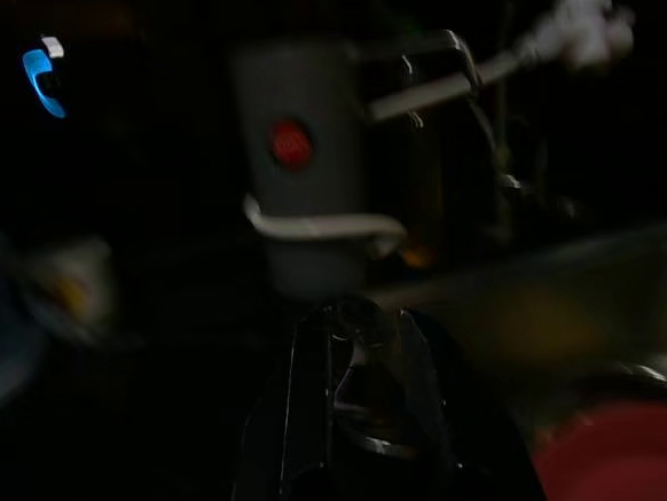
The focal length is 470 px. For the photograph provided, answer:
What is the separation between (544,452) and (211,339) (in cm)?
27.6

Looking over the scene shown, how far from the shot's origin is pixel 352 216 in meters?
0.457

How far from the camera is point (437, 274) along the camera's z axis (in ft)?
1.749

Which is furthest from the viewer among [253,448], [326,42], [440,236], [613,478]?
[440,236]

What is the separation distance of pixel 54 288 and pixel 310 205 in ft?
0.811

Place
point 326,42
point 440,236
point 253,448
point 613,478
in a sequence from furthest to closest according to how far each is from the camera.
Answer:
point 440,236
point 326,42
point 613,478
point 253,448

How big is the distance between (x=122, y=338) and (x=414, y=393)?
42.3 cm

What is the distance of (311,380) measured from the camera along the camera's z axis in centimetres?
7.6

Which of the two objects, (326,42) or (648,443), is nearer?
(648,443)

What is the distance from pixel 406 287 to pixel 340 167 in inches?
6.10

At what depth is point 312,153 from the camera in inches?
16.62

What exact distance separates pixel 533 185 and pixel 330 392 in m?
0.536

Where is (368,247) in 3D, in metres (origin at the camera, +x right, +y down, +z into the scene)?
(0.036, -0.004, 0.487)

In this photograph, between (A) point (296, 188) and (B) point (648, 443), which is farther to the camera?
(A) point (296, 188)

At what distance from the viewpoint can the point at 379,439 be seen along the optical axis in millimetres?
71

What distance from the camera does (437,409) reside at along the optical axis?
0.234 feet

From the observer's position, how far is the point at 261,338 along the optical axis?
0.403 metres

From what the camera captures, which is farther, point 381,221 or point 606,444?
point 381,221

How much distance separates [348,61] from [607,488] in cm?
38.5

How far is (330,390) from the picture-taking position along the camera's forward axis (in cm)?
7.4

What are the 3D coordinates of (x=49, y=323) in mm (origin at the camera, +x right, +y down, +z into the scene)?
(-266, 69, 431)

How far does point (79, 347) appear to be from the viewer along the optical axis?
1.404 ft

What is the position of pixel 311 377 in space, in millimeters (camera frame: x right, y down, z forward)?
(-4, 21, 76)
